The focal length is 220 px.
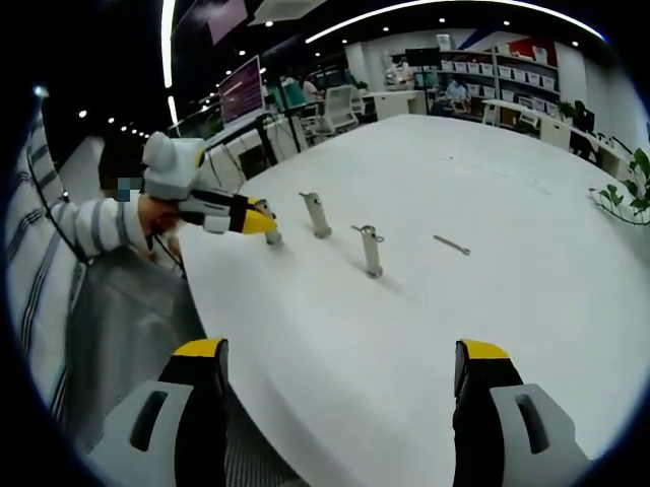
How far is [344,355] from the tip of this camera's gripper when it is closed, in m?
0.064

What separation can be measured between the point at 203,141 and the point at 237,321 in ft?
0.739

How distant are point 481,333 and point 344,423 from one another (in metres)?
0.145

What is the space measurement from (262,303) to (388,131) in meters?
0.745

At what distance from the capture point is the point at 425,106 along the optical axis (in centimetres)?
293.9

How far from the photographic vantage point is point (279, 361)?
18.4 centimetres

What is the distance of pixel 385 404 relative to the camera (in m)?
0.136

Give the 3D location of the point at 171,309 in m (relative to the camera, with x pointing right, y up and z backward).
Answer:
(-0.245, -0.092, -0.244)

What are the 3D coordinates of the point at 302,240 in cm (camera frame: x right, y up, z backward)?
(-4.9, 1.1, -31.7)

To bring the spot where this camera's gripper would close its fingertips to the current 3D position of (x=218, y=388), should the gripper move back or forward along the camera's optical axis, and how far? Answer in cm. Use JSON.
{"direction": "back", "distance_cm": 6.1}

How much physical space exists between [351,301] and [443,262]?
0.378 feet

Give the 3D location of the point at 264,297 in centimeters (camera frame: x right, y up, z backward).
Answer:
(-8.7, -6.1, -25.1)

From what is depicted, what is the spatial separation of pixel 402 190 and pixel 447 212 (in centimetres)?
10.0

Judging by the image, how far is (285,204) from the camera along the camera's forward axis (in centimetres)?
41.9

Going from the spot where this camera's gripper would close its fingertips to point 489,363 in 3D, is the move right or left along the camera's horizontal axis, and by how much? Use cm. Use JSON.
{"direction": "right", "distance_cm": 6.6}

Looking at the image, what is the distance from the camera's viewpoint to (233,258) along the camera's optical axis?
1.073ft

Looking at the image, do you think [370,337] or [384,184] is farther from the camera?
[384,184]

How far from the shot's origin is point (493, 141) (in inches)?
19.76

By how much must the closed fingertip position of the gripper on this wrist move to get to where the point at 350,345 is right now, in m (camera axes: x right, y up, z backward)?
(0.011, -0.028, -0.059)

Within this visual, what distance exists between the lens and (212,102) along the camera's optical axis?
12.451ft

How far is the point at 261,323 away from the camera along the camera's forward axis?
0.732ft

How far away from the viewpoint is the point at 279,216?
15.24 inches

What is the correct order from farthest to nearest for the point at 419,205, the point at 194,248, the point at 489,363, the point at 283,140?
the point at 283,140, the point at 194,248, the point at 419,205, the point at 489,363

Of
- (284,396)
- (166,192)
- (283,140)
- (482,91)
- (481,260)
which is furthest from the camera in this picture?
(482,91)

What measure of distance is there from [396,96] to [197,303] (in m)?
3.702

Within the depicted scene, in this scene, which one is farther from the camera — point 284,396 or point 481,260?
point 481,260

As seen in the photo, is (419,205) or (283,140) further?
(283,140)
